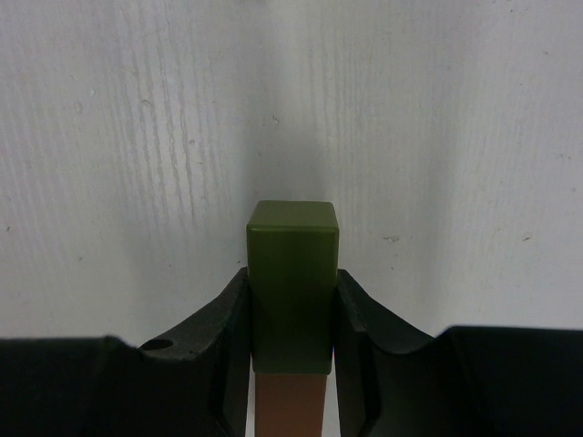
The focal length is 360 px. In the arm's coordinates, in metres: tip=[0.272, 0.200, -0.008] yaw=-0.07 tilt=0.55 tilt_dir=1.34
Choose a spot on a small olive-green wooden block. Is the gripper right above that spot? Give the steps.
Small olive-green wooden block: at (292, 255)
Going straight down, the gripper lands at: (295, 267)
Offset right in the picture ≈ -0.003 m
Offset up in the picture ≈ 0.019 m
Picture right, in the arm's axes = (cos(yaw), sin(yaw)) = (cos(-0.07), sin(-0.07)) = (0.998, -0.070)
Picture up, in the arm's axes = (-sin(yaw), cos(yaw)) = (0.070, 0.998)
Move = offset right * picture right + offset up * picture up = -0.003 * (0.998, -0.070) + 0.019 * (0.070, 0.998) = (-0.002, 0.019) m
Target = tip + move = (0.272, 0.200) + (-0.002, 0.019) = (0.270, 0.219) m
Distance to move = sqrt((-0.002)^2 + 0.019^2) = 0.019 m
Lined up (within 0.02 m)? 0.019 < 0.02, so yes
